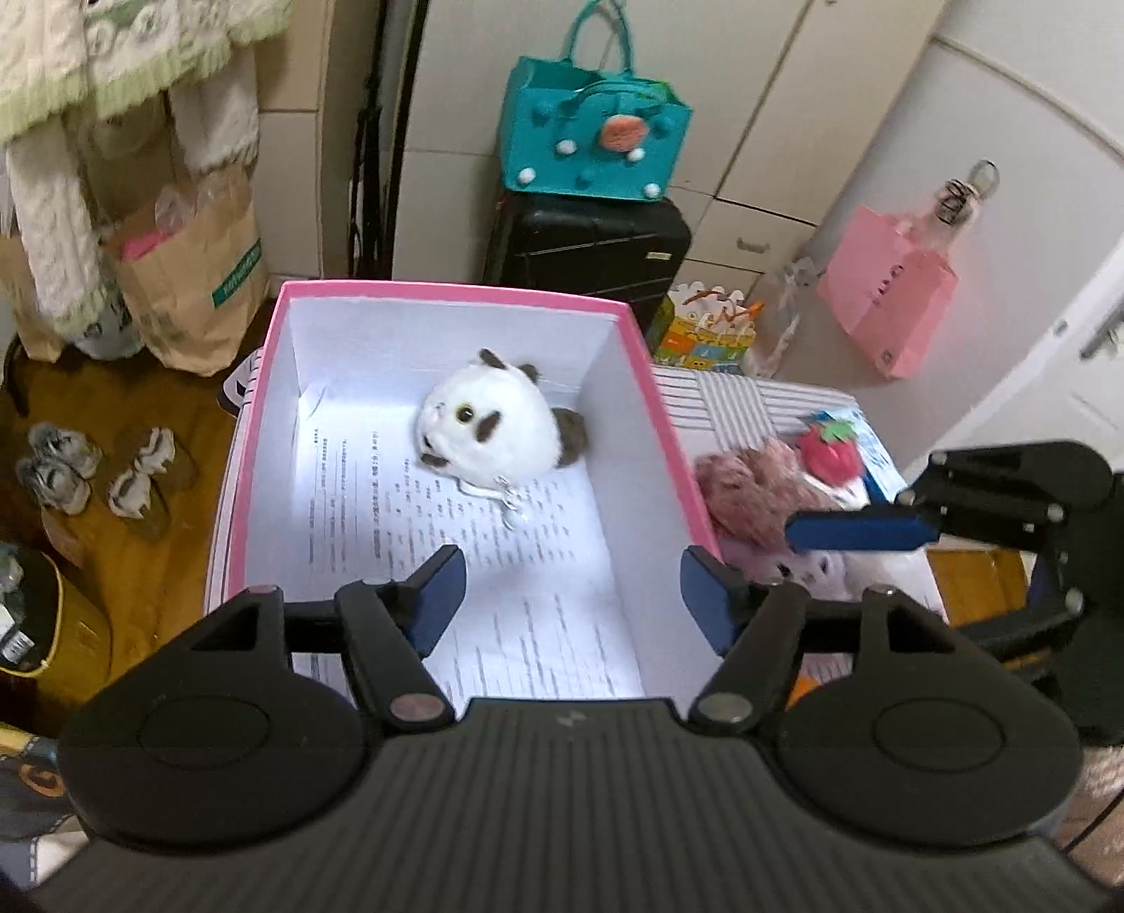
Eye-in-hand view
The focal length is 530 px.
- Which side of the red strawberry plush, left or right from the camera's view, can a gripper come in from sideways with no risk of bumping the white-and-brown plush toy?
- Right
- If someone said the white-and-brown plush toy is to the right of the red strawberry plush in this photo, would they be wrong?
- Yes
